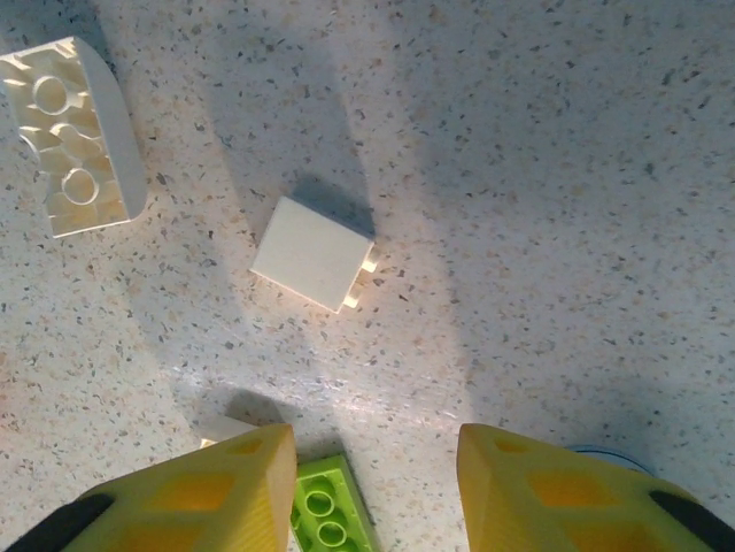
If the screen darkens row by row starting at the top, which of the lime brick @ (327, 512) or the short cream brick @ (312, 253) goes dark first?
the short cream brick
If you scatter-plot the objects' pixel coordinates on matplotlib's default y-up axes without inverting them, which of the lime brick @ (327, 512) or the short cream brick @ (312, 253) is plotted lower?
the short cream brick
